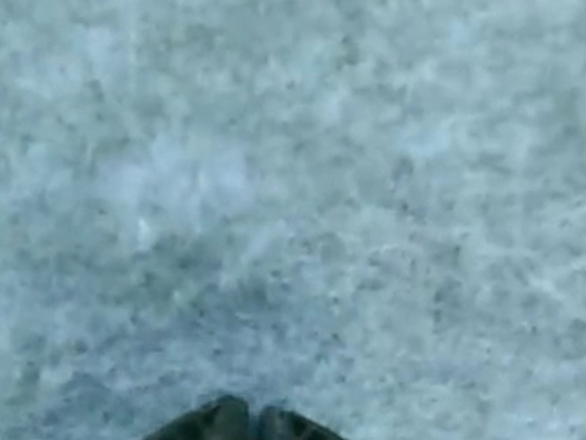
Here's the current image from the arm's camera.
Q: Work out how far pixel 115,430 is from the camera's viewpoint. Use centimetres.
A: Approx. 11.4 centimetres.
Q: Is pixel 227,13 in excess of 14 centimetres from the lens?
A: No.
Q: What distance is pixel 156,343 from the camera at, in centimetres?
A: Approx. 11.4 centimetres.
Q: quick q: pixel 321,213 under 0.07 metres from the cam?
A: No.
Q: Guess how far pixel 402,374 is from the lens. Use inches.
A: Approx. 4.5 inches.
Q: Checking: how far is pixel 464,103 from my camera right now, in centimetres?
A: Approx. 11.2 centimetres.
